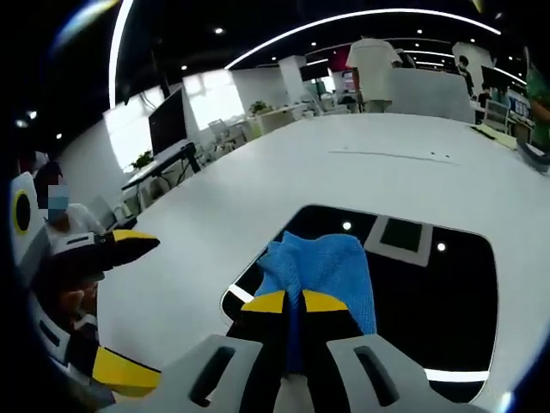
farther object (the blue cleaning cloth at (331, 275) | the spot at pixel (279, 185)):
The spot at pixel (279, 185).
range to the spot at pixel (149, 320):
13.3 centimeters.
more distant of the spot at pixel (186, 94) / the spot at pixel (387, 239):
The spot at pixel (186, 94).
